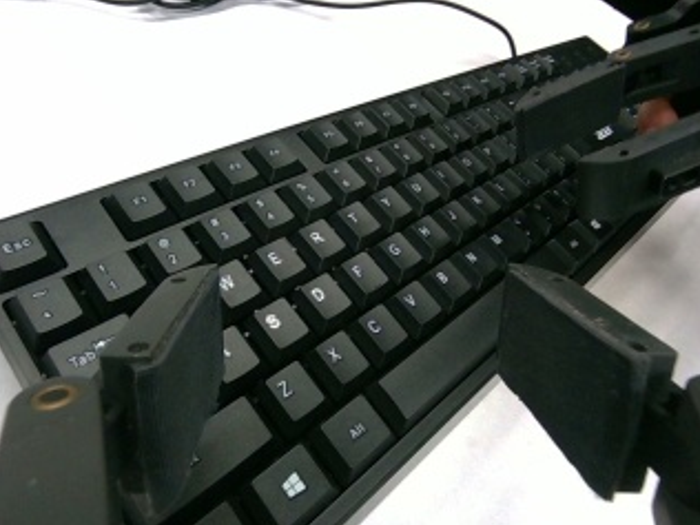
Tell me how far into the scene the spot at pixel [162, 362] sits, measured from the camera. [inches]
About 2.7 inches.

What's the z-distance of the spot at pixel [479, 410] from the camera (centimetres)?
About 17.7 centimetres.

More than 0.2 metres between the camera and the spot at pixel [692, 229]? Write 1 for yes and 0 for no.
1

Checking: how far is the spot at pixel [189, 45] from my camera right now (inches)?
About 9.8 inches.

